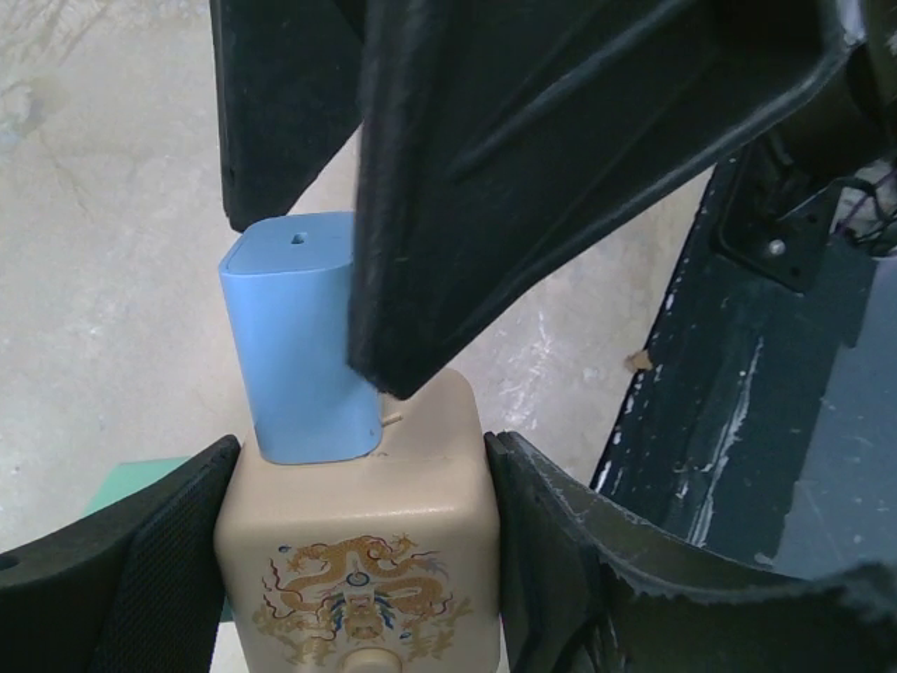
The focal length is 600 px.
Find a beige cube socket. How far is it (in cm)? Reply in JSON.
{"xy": [359, 561], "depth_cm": 11.3}
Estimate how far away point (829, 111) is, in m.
0.331
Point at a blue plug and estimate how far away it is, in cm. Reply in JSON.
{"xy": [295, 351], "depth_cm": 11.2}
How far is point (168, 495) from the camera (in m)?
0.100
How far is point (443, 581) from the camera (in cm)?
11.5
